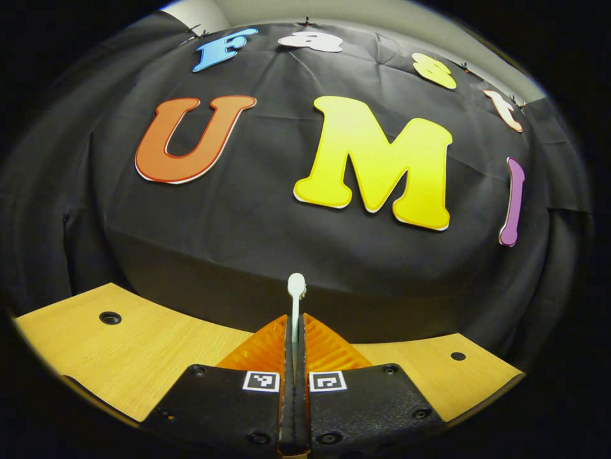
Checking: how far is the point at x=369, y=323 from my camera right now? (Unit: inches)
Seen from the camera, the point at x=369, y=323 lies at a depth of 15 inches.
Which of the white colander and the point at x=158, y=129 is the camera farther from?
I don't see any white colander in this image.
Point to the toothbrush.
x=296, y=292
I need to know: is the point at x=264, y=155 over 7.1 inches from the camera?
yep
